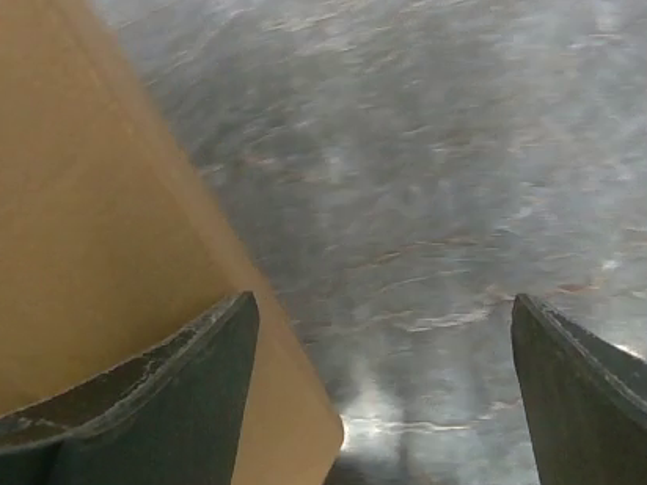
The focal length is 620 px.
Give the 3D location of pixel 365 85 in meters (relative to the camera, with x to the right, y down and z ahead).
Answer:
(0.018, -0.069, 0.266)

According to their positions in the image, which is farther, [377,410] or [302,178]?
[302,178]

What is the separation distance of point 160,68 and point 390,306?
0.162 metres

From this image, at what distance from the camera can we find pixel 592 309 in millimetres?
223

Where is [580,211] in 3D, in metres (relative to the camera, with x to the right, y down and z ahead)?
(0.100, -0.012, 0.229)

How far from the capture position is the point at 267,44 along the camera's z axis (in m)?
0.285

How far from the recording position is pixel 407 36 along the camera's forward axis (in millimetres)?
262

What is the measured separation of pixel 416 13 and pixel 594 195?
10.9 centimetres

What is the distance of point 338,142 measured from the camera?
0.875ft

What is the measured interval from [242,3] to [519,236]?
0.555ft

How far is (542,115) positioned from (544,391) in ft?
0.501

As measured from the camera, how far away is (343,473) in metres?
0.249

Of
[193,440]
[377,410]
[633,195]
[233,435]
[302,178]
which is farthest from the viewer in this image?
[302,178]

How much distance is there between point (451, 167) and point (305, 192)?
6.4 cm

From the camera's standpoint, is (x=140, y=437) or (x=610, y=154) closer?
(x=140, y=437)

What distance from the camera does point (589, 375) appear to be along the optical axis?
0.090m

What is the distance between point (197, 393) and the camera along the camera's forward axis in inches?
4.30

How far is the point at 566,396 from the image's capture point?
102 millimetres

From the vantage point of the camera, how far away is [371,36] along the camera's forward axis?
268mm

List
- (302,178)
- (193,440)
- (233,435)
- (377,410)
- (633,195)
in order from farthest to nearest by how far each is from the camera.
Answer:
(302,178)
(377,410)
(633,195)
(233,435)
(193,440)

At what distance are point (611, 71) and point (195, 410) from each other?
20.7 centimetres

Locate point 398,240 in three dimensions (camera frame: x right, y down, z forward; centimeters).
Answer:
(3.1, -0.1, 25.2)

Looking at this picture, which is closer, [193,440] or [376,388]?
[193,440]
